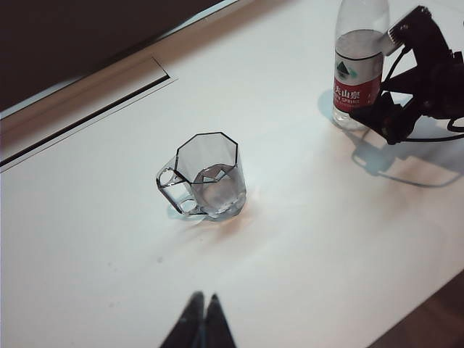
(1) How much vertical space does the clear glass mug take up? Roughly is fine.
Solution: 10 centimetres
